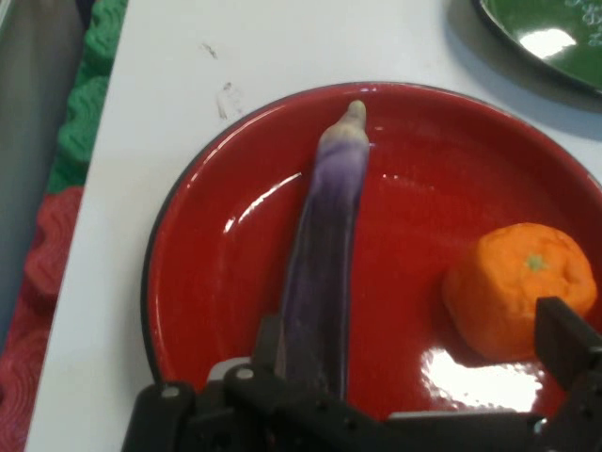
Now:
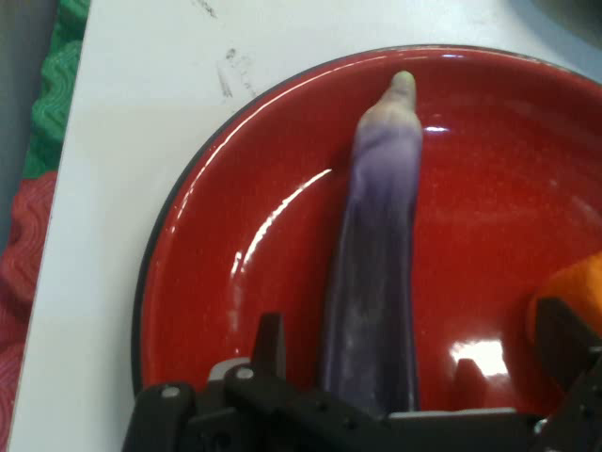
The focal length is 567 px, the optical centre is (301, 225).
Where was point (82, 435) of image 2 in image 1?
[99, 363]
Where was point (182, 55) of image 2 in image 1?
[188, 85]
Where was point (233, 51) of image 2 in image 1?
[229, 84]
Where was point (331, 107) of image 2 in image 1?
[301, 126]
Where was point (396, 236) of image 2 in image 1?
[342, 220]
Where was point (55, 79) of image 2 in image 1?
[79, 109]
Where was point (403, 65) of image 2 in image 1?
[357, 96]
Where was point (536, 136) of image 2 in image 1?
[461, 153]
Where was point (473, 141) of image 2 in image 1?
[413, 156]
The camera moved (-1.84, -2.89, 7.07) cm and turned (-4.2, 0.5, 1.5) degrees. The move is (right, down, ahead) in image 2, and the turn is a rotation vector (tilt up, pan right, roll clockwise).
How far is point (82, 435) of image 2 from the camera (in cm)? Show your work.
Match in image 1: (99, 363)
Lens distortion: small
With the camera's turn undone = (99, 363) rotated by (4.2, -0.5, -1.5) degrees = (100, 325)
Parallax in y = 325 − 435 = -110 px
Pixels from centre = 325 − 225 = 100 px
Depth = (focal length × move down − pixels from centre × move ahead) ÷ parallax = (567 × (-2.89) − 100 × 7.07) ÷ (-110) = (-1638.63 − 707) ÷ (-110) = -2345.63 ÷ (-110) = 21.3 cm
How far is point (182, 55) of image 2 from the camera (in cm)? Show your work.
Match in image 1: (188, 85)
Lens distortion: small
With the camera's turn undone = (188, 85) rotated by (4.2, -0.5, -1.5) degrees = (176, 43)
Parallax in y = 43 − 55 = -12 px
Pixels from centre = 43 − 225 = -182 px
Depth = (focal length × move down − pixels from centre × move ahead) ÷ parallax = (567 × (-2.89) − (-182) × 7.07) ÷ (-12) = (-1638.63 − (-1286.74)) ÷ (-12) = -351.89 ÷ (-12) = 29.3 cm
